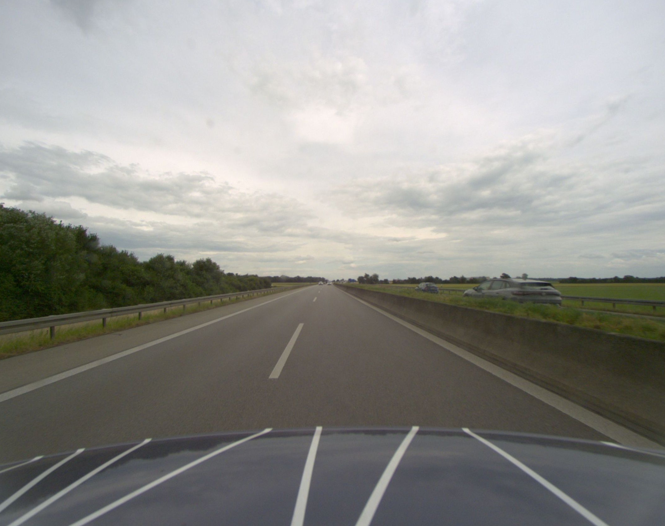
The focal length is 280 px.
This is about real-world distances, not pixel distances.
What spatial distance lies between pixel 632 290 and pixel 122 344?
1344 cm

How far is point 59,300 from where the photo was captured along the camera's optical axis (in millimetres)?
26457

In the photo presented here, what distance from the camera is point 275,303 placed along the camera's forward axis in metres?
22.1

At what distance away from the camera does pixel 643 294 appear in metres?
7.19

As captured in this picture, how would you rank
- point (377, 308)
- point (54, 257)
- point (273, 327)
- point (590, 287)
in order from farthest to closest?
point (54, 257)
point (377, 308)
point (273, 327)
point (590, 287)

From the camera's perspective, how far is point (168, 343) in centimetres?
781

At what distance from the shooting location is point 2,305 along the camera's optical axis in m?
22.1

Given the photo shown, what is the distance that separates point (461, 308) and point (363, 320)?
14.2 feet

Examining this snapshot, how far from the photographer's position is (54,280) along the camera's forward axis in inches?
1027

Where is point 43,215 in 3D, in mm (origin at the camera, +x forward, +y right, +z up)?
(28191, -29564, 4822)

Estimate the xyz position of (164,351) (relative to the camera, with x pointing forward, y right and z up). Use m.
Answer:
(6.87, -4.28, -2.24)

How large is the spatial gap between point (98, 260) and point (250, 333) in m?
38.9

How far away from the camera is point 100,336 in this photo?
8.72 meters

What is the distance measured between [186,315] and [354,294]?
62.6 feet

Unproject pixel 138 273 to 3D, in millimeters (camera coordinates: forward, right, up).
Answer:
(41717, -29452, -1626)

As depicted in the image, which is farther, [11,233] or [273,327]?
[11,233]

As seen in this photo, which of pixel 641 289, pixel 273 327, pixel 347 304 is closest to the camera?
pixel 641 289

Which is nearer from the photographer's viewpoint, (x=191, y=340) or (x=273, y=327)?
(x=191, y=340)

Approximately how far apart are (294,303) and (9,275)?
1007 inches

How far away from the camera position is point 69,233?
28.4 metres

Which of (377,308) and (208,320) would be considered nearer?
(208,320)

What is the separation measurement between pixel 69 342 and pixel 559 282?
14.6 metres

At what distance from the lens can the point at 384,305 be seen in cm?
1552
